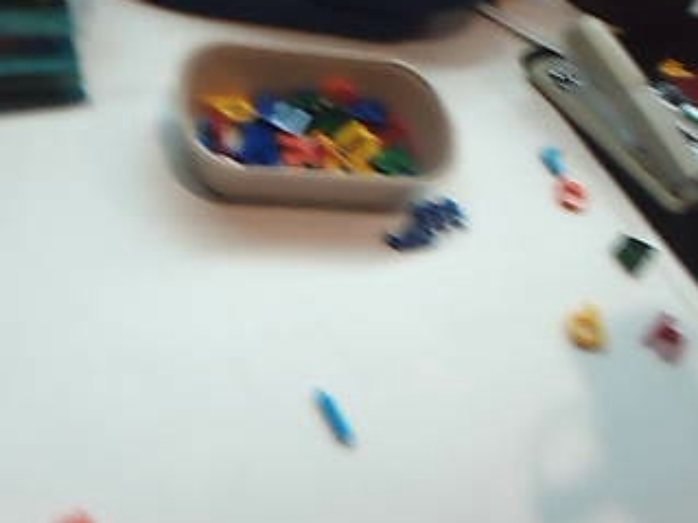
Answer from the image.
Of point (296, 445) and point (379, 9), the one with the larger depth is point (379, 9).
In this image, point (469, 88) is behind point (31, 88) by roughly 137 millimeters.
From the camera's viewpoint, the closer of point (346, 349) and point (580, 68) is point (346, 349).
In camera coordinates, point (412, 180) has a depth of 636 millimeters.
